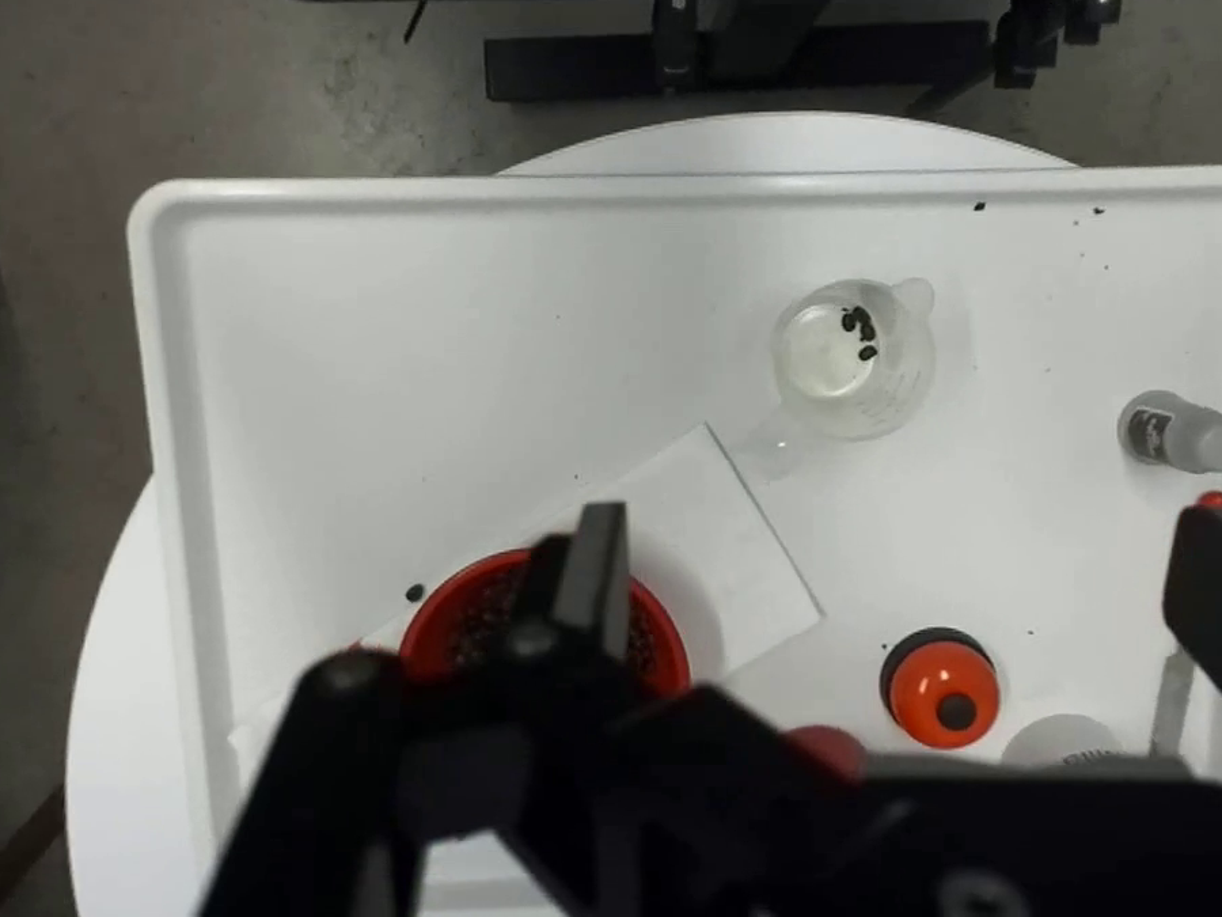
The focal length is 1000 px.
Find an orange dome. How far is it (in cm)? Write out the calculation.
Pixel: (937, 679)
Endpoints: (880, 688), (1000, 688)
Size in the image = 1000 − 880 = 120 px
Actual size ≈ 7.2 cm
Distance from the camera = focal length × actual size ÷ size in the image = 1000 × 7.2 ÷ 120 = 60.0 cm
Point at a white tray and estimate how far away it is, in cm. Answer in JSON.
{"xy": [408, 348], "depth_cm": 59.7}
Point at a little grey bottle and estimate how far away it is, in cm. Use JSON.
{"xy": [1173, 431], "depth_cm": 56.1}
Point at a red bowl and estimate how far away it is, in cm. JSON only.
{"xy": [431, 626], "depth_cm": 57.8}
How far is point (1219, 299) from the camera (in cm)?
59.9
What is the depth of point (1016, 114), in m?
1.32
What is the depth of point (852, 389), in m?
0.59
